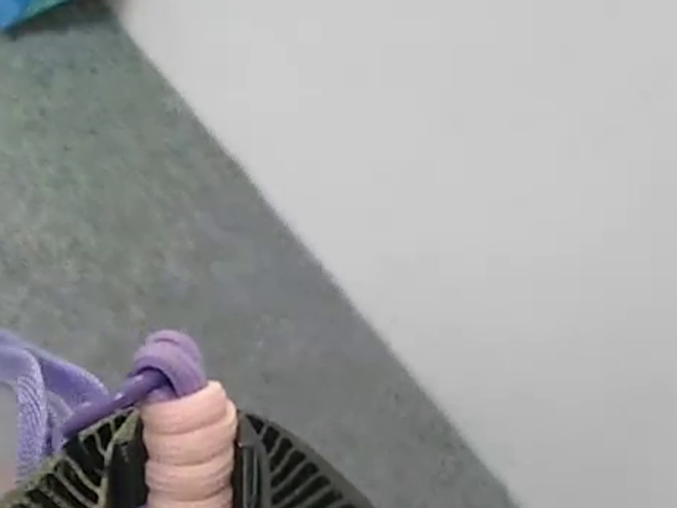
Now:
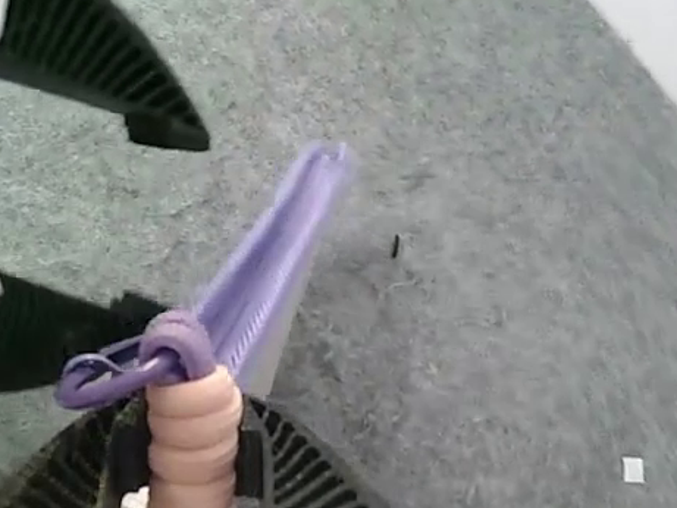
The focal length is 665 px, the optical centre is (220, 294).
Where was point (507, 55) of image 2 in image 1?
[219, 270]
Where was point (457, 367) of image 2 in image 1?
out of view
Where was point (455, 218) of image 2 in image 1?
hidden
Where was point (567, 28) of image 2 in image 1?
[268, 247]
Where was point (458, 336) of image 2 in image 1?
out of view
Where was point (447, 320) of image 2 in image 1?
out of view
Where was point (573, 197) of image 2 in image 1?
[278, 400]
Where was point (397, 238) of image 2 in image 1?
hidden
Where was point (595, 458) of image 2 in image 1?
out of view
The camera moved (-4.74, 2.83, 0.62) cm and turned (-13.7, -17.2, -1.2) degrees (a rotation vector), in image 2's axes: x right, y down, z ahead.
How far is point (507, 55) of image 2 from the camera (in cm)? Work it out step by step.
Match in image 1: (219, 270)
Lens distortion: small
Corrected for the turn = (219, 270) rotated by (13.7, 17.2, 1.2) degrees = (432, 102)
Shift in x = 432 - 507 = -75 px
Pixels from centre = 432 - 220 = 212 px
Depth = (focal length * move right - pixels from centre * move ahead) / shift = (665 * (-4.74) - 212 * 0.62) / (-75) = (-3152.1 - 131.44) / (-75) = -3283.54 / (-75) = 43.8 cm
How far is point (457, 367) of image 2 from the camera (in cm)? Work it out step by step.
Match in image 1: out of view, so can't triangulate
Depth ≈ 37.2 cm
